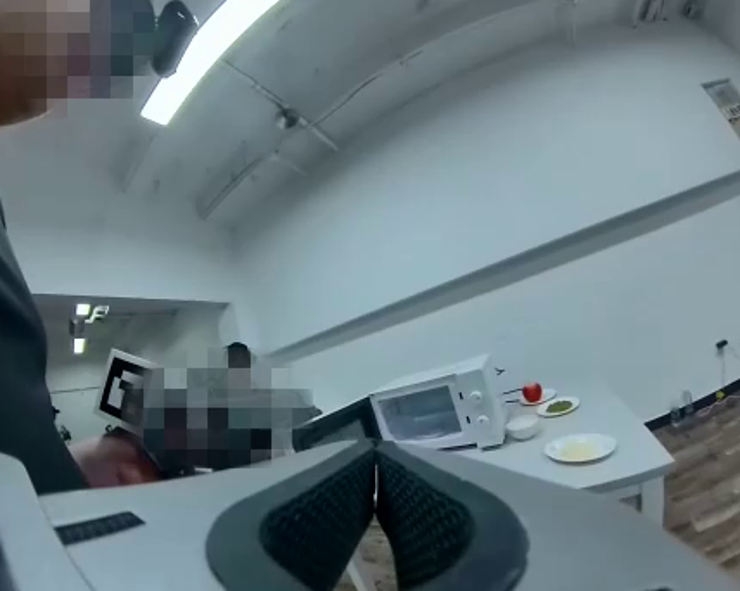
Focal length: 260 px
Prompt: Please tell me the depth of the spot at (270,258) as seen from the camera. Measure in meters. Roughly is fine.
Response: It's roughly 2.69 m from the lens.

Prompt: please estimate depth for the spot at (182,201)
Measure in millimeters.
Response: Approximately 2529 mm.

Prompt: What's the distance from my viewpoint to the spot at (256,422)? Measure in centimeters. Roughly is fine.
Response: Depth: 21 cm.

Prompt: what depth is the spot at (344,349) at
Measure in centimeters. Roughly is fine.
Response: About 233 cm.

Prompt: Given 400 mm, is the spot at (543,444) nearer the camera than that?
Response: No

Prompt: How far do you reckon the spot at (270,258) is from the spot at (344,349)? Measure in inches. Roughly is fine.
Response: About 50 in.

